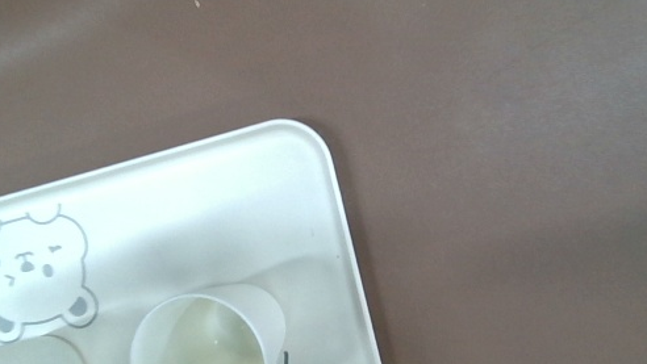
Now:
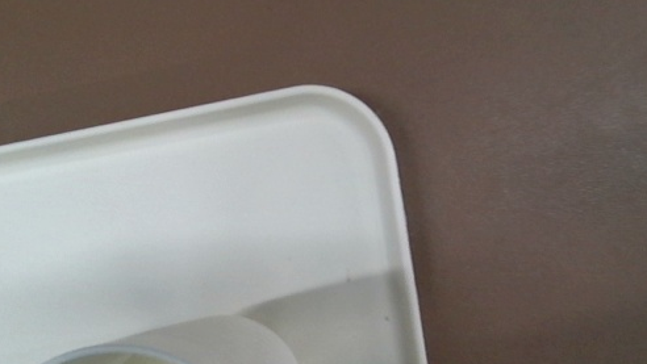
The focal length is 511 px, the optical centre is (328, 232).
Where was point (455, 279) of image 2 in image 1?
[377, 229]
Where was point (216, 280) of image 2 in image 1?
[232, 242]
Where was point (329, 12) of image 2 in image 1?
[286, 69]
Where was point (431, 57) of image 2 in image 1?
[351, 93]
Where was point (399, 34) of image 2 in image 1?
[330, 80]
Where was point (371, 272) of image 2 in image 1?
[326, 229]
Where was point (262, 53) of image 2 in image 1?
[247, 98]
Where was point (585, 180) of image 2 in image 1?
[451, 162]
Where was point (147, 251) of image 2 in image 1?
[189, 228]
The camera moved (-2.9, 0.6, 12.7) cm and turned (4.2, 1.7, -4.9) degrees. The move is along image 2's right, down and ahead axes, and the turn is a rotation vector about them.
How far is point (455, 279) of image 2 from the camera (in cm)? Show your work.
In image 1: (377, 229)
Lens distortion: small
Without the rotation = (377, 229) rotated by (-4.2, -1.7, 4.9) degrees = (360, 270)
Disparity in x = 360 - 455 = -95 px
Pixels from centre = 360 - 328 = 32 px
Depth = (focal length * move right - pixels from centre * move ahead) / disparity = (511 * (-2.9) - 32 * 12.7) / (-95) = (-1481.9 - 406.4) / (-95) = -1888.3 / (-95) = 19.9 cm
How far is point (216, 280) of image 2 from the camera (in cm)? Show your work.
In image 1: (232, 242)
Lens distortion: small
Without the rotation = (232, 242) rotated by (-4.2, -1.7, 4.9) degrees = (214, 271)
Disparity in y = 271 - 280 = -9 px, too small to triangulate
Depth ~ 20.9 cm
